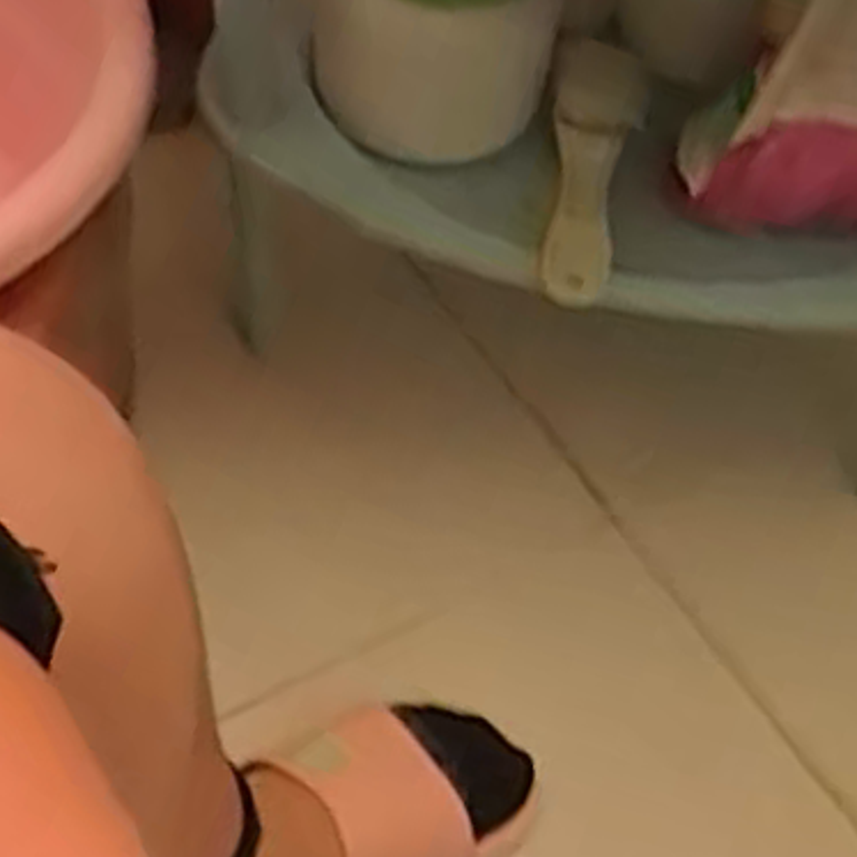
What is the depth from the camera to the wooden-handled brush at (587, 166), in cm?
73.1
